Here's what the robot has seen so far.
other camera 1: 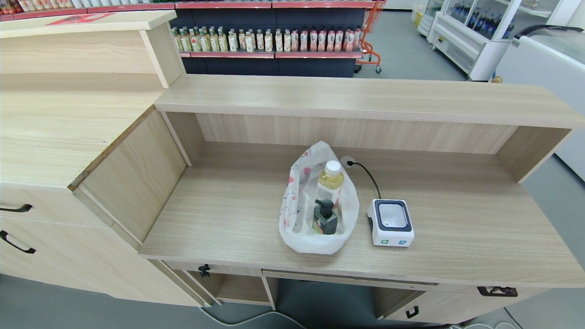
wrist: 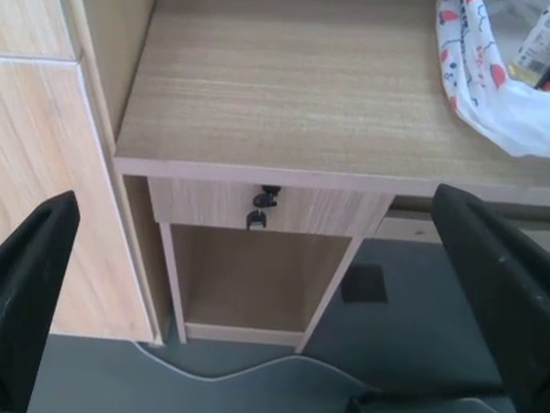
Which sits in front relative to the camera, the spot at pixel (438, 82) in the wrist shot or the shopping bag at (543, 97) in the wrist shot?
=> shopping bag at (543, 97) in the wrist shot
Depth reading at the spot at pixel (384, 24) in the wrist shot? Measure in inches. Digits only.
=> 25.4
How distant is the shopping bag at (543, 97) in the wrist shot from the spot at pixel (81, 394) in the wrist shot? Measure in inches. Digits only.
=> 37.8
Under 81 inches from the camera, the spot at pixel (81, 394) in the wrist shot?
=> yes
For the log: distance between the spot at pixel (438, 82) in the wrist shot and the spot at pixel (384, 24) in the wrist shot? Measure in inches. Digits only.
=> 4.8
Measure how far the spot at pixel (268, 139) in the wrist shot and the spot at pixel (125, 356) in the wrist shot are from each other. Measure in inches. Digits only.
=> 28.7
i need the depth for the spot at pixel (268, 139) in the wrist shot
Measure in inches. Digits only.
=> 19.6
